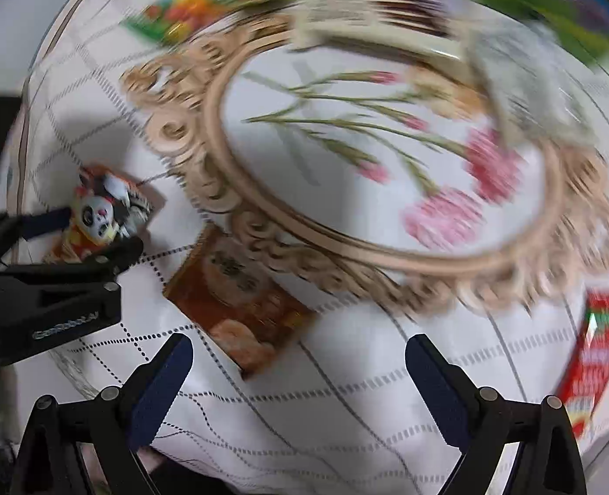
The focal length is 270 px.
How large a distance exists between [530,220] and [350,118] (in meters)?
0.108

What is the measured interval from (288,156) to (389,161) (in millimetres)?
50

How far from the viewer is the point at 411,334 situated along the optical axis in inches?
5.10

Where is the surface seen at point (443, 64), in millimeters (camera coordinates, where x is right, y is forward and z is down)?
(74, 105, -98)

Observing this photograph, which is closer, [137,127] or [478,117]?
[478,117]

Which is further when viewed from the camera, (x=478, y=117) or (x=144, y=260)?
(x=144, y=260)

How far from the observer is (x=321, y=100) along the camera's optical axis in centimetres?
12.5

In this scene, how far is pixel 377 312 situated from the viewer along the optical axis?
0.437 feet

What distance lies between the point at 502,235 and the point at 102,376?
29.6 centimetres

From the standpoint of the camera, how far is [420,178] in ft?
0.395

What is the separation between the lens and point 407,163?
0.396 feet

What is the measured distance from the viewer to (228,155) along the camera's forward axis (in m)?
0.136

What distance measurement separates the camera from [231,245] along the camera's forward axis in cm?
13.9

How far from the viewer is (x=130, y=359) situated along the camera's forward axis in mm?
151

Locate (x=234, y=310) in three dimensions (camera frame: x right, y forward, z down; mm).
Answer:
(-38, 140, 34)

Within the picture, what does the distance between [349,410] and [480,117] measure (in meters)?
0.175
